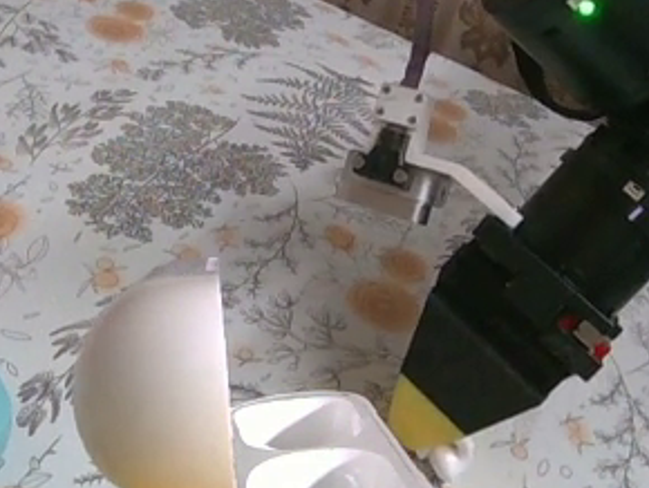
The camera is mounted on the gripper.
In terms of depth, which comes first from the camera: the surface at (486,245) or the surface at (569,446)? The surface at (486,245)
In terms of depth, which comes first from the camera: the surface at (394,327) or the surface at (441,198)? The surface at (441,198)
In terms of depth, which comes first from the camera: the surface at (605,413) or the surface at (260,177)? The surface at (605,413)
Estimate the distance between the camera and the surface at (332,233). (in centimeters) No need to be exact. 50 cm
Next, the distance between the surface at (486,245) and the surface at (332,233). (in centimeters) No need to be exact. 19 cm
How far is the surface at (569,446) away from the surface at (260,177)? (in centimeters) No need to be exact. 23 cm
